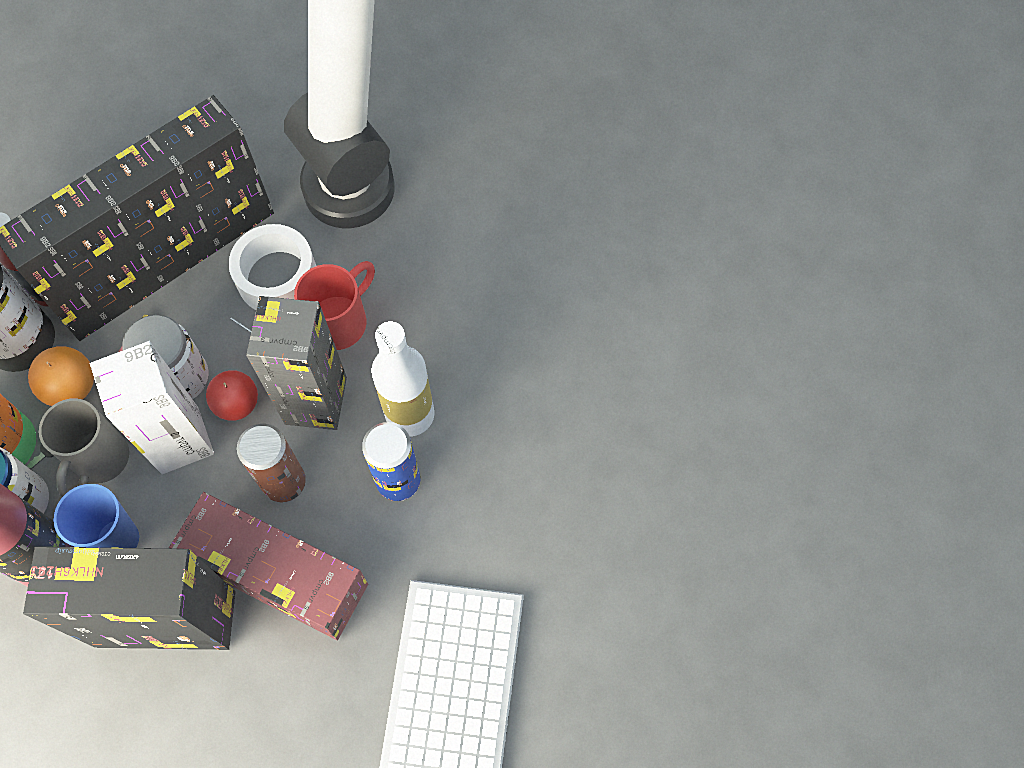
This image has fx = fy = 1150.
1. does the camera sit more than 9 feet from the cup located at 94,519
no
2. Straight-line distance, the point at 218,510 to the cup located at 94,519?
0.5 feet
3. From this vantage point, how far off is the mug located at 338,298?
4.8 feet
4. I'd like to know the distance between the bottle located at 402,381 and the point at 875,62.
2.7 feet
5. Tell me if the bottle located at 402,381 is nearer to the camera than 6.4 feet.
yes
